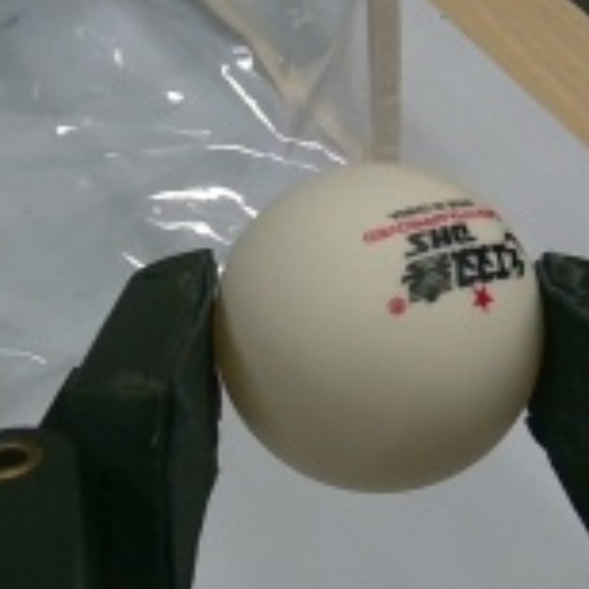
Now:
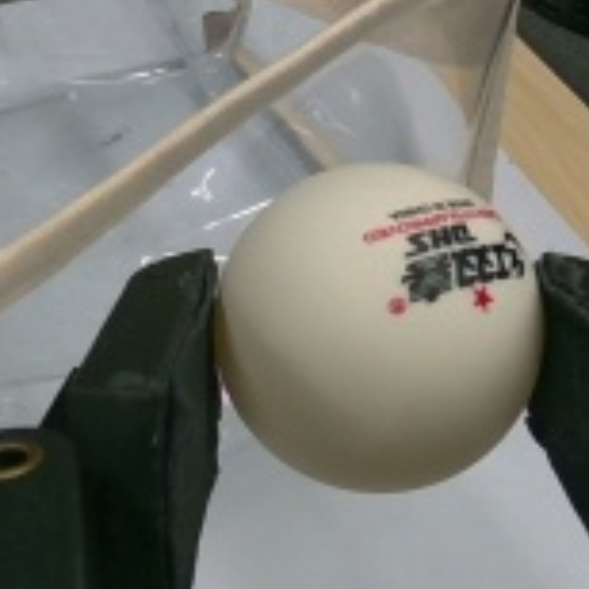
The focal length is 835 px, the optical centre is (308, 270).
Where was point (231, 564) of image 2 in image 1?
hidden
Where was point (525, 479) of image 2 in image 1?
hidden
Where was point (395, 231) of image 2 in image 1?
moved
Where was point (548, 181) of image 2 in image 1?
[489, 39]
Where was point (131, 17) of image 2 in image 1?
out of view
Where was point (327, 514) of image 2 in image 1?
hidden
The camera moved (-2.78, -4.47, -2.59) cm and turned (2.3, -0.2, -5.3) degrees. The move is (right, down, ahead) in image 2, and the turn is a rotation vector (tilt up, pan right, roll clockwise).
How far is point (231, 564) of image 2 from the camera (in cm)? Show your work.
In image 1: hidden, so can't triangulate
Depth ≈ 29.8 cm
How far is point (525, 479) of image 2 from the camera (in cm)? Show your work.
In image 1: hidden, so can't triangulate
Depth ≈ 33.8 cm
